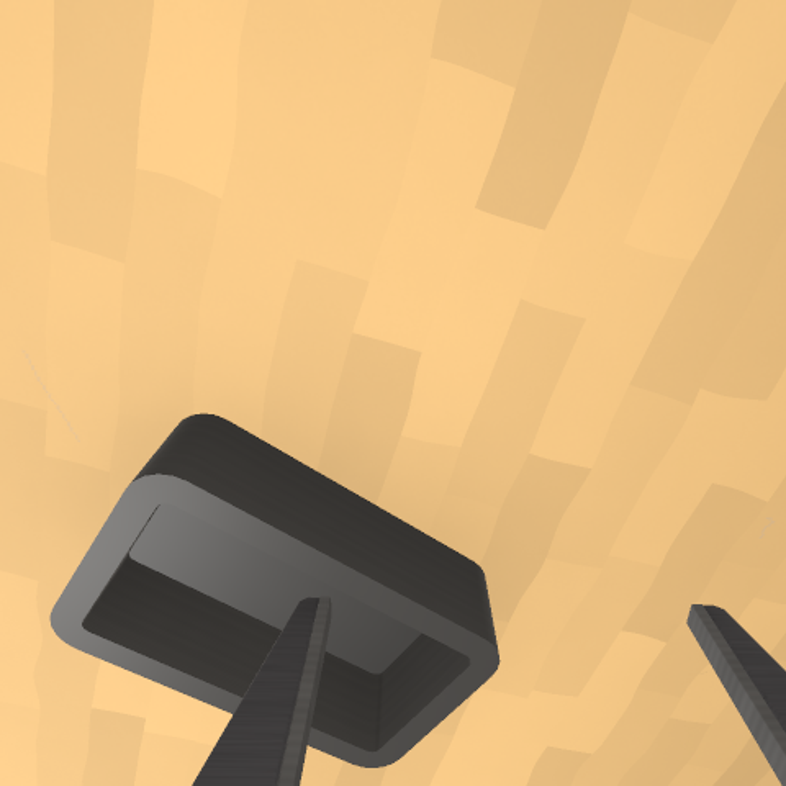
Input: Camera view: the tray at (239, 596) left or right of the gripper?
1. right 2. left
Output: 2
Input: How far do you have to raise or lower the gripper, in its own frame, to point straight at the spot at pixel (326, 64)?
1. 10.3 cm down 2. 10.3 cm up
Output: 2
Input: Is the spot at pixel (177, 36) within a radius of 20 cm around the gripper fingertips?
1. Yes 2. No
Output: 1
